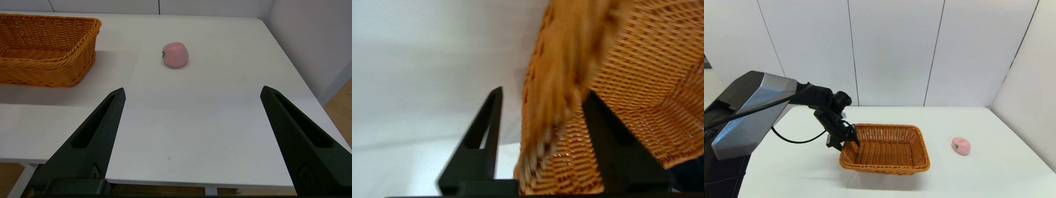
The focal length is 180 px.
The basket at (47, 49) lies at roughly 451 mm from the camera.
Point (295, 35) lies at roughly 463 mm from the camera.
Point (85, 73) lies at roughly 386 mm from the camera.
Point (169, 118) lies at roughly 311 mm from the camera.
